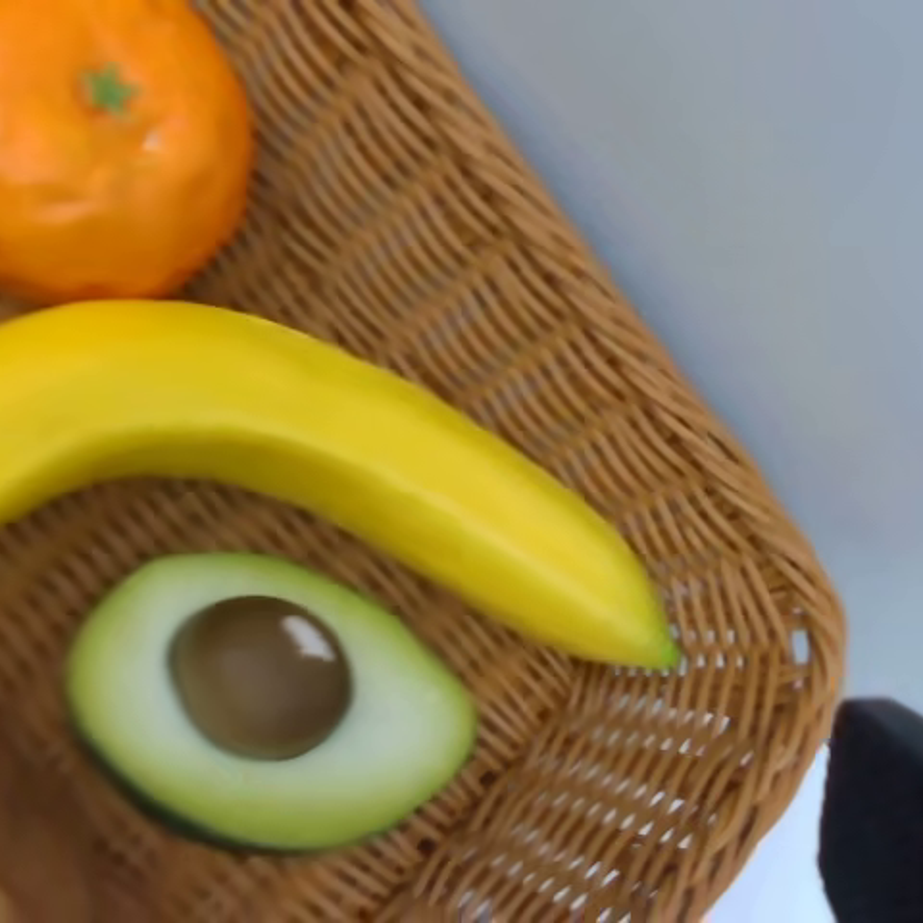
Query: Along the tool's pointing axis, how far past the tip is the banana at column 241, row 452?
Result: That'd be 5.1 in.
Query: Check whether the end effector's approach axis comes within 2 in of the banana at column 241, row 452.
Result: Yes
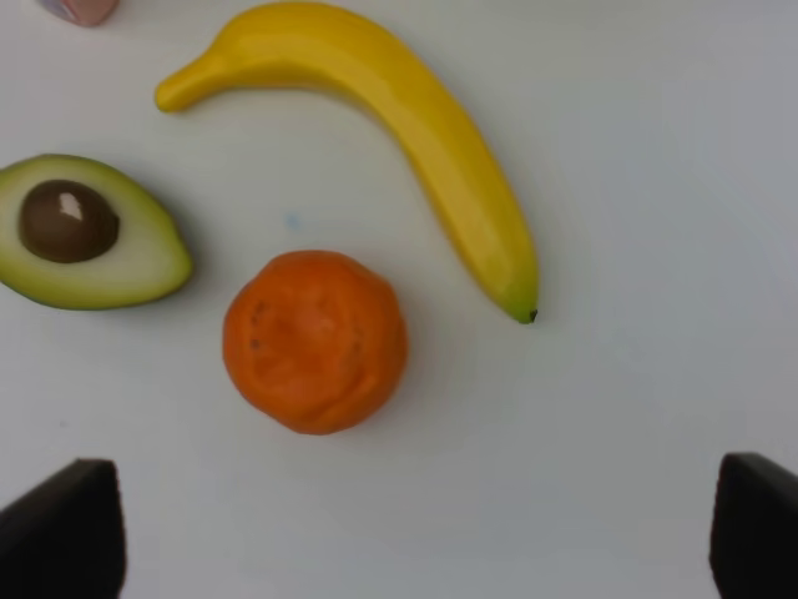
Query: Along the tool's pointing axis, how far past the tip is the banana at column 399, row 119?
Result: That'd be 8.8 in.
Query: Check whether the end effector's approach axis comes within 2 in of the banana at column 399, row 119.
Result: Yes
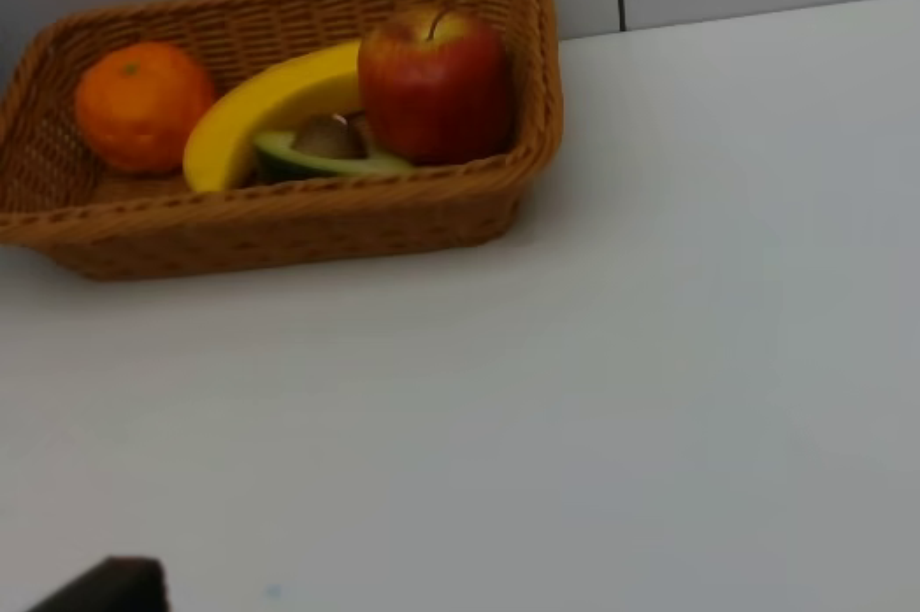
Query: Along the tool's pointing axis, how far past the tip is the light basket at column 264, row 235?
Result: That'd be 15.6 in.
